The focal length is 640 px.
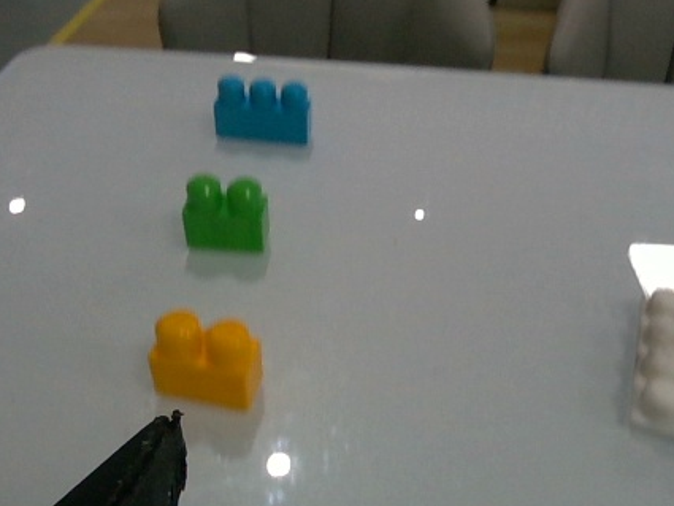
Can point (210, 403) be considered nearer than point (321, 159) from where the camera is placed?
Yes

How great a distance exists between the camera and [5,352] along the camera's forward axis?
44.9cm

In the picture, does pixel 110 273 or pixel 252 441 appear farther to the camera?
pixel 110 273

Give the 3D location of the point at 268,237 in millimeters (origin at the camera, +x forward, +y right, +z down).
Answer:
(551, -58, -13)

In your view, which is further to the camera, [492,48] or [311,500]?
[492,48]

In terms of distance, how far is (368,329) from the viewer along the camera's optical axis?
47.4 cm

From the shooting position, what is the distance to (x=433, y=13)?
0.924 meters

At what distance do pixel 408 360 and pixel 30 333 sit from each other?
0.272 metres

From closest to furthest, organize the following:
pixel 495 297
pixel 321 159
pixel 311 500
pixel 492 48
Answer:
pixel 311 500 → pixel 495 297 → pixel 321 159 → pixel 492 48

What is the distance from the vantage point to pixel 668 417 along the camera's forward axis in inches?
15.73

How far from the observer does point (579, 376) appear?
1.456 ft

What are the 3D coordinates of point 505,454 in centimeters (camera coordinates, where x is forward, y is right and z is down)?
(39.6, 10.7, 12.9)

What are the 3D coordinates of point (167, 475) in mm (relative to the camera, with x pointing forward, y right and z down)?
(94, -25, 33)

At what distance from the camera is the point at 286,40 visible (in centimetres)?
100.8

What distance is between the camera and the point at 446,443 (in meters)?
0.402

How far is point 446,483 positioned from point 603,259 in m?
0.272

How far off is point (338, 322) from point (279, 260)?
0.275 ft

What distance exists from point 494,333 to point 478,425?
8.6cm

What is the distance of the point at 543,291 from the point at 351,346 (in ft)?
0.563

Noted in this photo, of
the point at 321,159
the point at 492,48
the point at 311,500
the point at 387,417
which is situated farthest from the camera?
the point at 492,48

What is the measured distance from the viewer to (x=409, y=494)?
0.374m

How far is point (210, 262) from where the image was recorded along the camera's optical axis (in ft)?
1.714

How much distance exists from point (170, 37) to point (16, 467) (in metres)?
0.714
